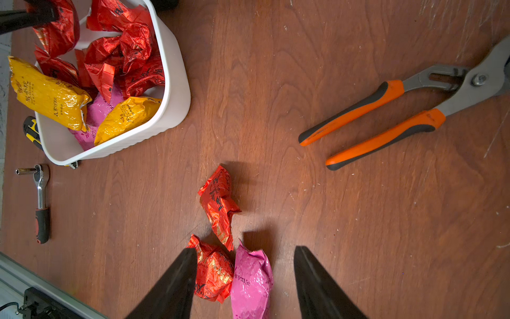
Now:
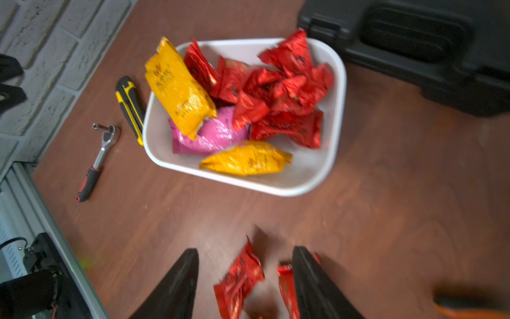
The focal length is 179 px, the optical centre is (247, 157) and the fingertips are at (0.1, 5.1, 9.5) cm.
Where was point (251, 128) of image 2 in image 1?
[123, 93]
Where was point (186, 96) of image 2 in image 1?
[52, 95]
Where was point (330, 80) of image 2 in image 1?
[146, 15]
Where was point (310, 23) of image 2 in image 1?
out of view
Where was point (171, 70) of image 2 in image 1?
[27, 80]
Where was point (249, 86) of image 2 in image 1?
[96, 58]
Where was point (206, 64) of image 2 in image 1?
[58, 60]
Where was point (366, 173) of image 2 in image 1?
[229, 79]
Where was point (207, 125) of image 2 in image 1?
[93, 113]
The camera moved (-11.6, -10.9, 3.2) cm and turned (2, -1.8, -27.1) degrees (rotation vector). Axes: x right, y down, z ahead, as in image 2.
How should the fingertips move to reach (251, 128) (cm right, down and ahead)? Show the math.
In image 1: (123, 93)
Lens distortion: small
Without the rotation = (123, 93) rotated by (-2, 1.8, 27.1) degrees = (172, 55)
Shift in x = 172 - 251 = -79 px
Pixels from centre = 172 - 247 = -75 px
Depth = (focal length · move right - pixels from centre · move ahead) / shift = (179 · (-11.6) - (-75) · 3.2) / (-79) = (-2076.4 - (-240)) / (-79) = -1836.4 / (-79) = 23.2 cm
Right of the camera ≈ 0.5 cm
Down from the camera ≈ -3.5 cm
From the fingertips = (right, down, depth) - fingertips = (0.5, -3.5, 23.2) - (0.1, 5.1, 9.5) = (0.4, -8.6, 13.7) cm
Between the fingers? no
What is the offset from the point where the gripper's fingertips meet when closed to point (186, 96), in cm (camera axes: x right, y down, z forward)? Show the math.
In image 1: (52, 95)
Lens distortion: small
Without the rotation = (52, 95) rotated by (-2, 1.8, 27.1) degrees = (112, 27)
Shift in x = 112 - 186 = -74 px
Pixels from centre = 112 - 247 = -135 px
Depth = (focal length · move right - pixels from centre · move ahead) / shift = (179 · (-11.6) - (-135) · 3.2) / (-74) = (-2076.4 - (-432)) / (-74) = -1644.4 / (-74) = 22.2 cm
Right of the camera ≈ -7.5 cm
Down from the camera ≈ -7.0 cm
From the fingertips = (right, down, depth) - fingertips = (-7.5, -7.0, 22.2) - (0.1, 5.1, 9.5) = (-7.6, -12.1, 12.7) cm
Between the fingers? no
